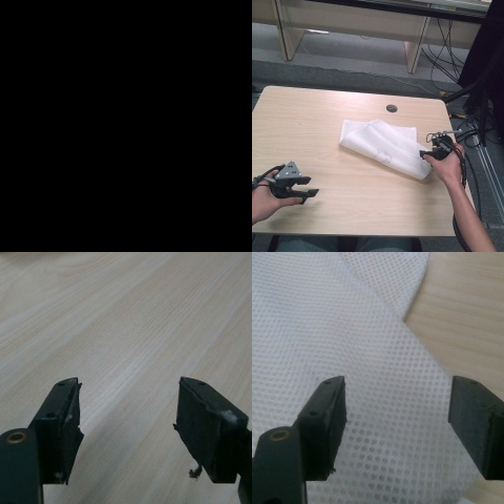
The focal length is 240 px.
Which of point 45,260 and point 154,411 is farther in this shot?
point 45,260

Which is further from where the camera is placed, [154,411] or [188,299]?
[188,299]

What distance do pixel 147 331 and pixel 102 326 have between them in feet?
0.113

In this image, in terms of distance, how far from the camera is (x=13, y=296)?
0.590 ft

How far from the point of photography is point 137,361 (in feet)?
0.537

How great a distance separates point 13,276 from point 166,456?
18.5 cm

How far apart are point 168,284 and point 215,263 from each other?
0.216 ft

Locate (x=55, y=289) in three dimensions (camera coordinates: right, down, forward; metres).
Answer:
(-0.058, -0.073, 0.191)

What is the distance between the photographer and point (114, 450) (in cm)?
13.0

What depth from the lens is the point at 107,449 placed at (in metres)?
0.130

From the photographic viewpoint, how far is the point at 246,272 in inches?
9.40

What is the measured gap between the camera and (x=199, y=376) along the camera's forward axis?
0.165m

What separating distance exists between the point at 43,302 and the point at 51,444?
5.65 inches

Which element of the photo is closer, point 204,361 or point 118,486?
point 118,486

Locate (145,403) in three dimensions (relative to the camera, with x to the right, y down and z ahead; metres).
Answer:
(0.012, 0.016, 0.148)

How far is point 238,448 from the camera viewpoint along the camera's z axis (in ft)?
0.236

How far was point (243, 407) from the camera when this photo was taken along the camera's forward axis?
0.157 meters

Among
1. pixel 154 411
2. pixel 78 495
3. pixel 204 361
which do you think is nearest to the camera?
pixel 78 495

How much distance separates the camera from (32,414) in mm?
133

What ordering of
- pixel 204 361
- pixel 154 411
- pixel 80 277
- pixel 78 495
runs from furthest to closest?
1. pixel 80 277
2. pixel 204 361
3. pixel 154 411
4. pixel 78 495

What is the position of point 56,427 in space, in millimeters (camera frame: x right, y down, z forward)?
(-21, 15, 69)

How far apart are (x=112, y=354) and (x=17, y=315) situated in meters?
0.078

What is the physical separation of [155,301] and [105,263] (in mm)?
64
